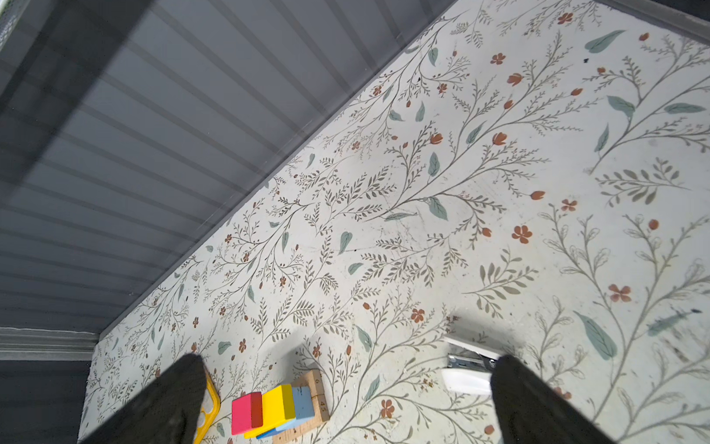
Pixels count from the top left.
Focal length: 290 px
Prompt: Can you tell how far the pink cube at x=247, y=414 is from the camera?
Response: 307mm

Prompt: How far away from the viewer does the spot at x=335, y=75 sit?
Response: 482mm

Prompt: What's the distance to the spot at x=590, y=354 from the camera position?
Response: 237mm

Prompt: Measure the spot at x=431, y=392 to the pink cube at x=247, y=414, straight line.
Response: 185mm

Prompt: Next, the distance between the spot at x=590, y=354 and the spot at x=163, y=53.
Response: 550mm

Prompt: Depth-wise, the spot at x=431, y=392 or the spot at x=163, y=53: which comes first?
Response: the spot at x=431, y=392

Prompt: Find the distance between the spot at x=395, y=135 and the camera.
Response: 412mm

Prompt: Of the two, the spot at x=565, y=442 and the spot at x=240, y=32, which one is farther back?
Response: the spot at x=240, y=32

